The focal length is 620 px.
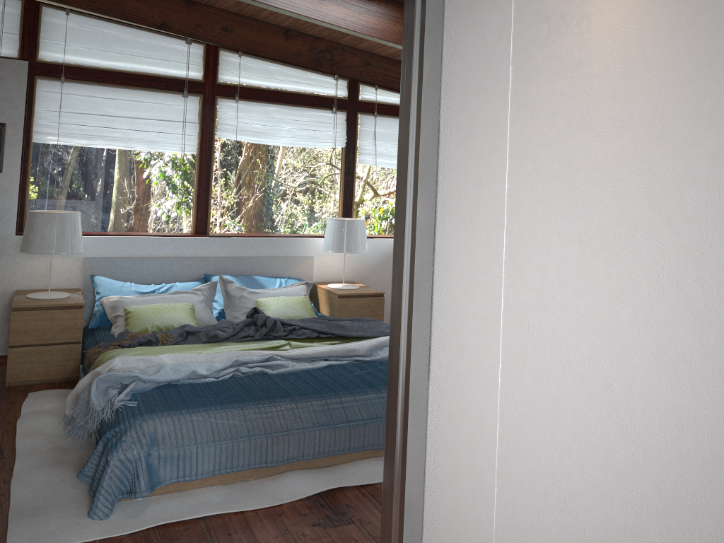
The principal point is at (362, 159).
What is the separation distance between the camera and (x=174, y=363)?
3362 mm

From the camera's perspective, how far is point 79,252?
169 inches

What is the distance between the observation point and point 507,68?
1.17 meters

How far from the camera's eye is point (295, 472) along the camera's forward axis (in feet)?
9.41

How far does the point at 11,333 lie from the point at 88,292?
771mm

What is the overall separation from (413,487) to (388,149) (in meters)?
4.79

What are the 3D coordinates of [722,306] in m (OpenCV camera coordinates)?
(0.45, 0.18, 0.77)

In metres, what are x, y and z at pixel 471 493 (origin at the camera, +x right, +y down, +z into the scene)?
(0.21, 0.64, 1.18)

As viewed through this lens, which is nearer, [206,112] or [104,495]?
[104,495]

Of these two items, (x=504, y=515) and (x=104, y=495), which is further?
(x=104, y=495)

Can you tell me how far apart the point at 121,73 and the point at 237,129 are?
3.41 feet

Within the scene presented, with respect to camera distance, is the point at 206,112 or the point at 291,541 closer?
the point at 291,541

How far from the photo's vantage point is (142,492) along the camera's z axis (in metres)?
2.48

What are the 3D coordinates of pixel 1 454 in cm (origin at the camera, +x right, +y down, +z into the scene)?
(-173, 142, 296)

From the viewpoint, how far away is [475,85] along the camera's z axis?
126 centimetres

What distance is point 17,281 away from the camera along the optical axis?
4.49 metres

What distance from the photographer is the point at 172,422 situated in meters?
2.75

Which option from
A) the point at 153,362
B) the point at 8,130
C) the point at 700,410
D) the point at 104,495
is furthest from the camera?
the point at 8,130

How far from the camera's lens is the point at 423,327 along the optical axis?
133 cm

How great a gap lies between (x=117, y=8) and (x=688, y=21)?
493cm

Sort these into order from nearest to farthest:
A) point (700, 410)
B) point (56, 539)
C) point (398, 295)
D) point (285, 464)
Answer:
point (700, 410) < point (398, 295) < point (56, 539) < point (285, 464)

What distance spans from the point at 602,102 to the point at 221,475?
99.4 inches

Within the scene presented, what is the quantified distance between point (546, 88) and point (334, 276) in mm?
4742
